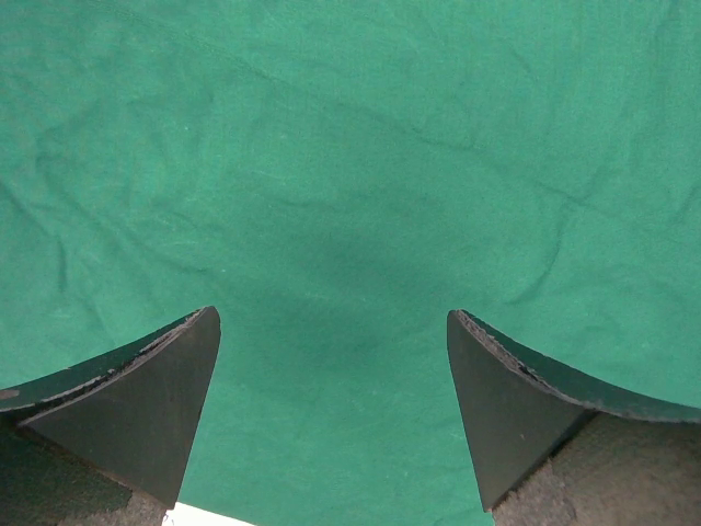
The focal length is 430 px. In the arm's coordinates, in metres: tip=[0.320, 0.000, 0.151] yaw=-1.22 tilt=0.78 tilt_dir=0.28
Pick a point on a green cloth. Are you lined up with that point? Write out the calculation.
Green cloth: at (336, 172)
Spot straight below the gripper: (329, 272)
Offset right in the image ≈ 0.005 m
Offset up in the image ≈ 0.063 m
Image right, in the arm's axes = (cos(yaw), sin(yaw)) = (cos(-1.22), sin(-1.22)) = (0.344, -0.939)
Image up, in the arm's axes = (-sin(yaw), cos(yaw)) = (0.939, 0.344)
Move = offset right · image right + offset up · image up = 0.005 · (0.344, -0.939) + 0.063 · (0.939, 0.344) = (0.061, 0.017) m
Target = tip + move = (0.320, 0.000) + (0.061, 0.017) = (0.381, 0.017) m
Distance to move = √(0.061² + 0.017²) = 0.063 m
Lined up (within 0.02 m)? 0.063 ≥ 0.02, so no
